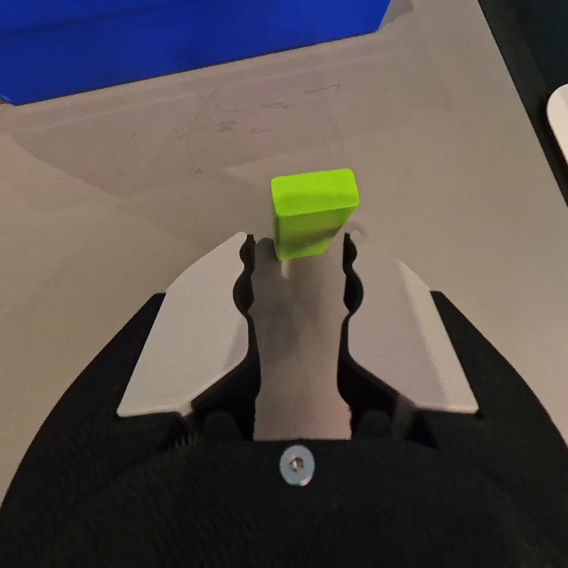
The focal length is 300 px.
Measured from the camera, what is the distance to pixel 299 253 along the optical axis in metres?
0.174

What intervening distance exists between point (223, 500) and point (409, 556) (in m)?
0.027

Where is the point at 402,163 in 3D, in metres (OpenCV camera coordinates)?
(0.083, -0.085, 0.197)

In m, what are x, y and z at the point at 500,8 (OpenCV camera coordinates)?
(0.178, -0.226, 0.213)

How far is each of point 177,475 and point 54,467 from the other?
0.024 metres

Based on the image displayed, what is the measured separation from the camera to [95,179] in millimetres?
197

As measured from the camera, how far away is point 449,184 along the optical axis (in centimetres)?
19.5

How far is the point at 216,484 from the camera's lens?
2.07 inches

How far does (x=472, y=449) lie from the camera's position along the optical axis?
0.188 ft

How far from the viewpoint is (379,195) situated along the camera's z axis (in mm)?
195

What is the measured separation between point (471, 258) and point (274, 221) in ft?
0.473

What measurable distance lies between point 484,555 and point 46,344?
0.213 metres

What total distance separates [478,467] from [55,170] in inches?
9.96

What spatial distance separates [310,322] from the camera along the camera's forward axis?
0.185 meters

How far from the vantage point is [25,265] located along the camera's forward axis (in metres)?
0.190

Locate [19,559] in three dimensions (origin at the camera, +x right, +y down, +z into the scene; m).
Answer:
(-0.037, 0.039, 0.051)

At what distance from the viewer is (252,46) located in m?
0.197

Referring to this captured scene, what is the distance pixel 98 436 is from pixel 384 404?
0.188ft
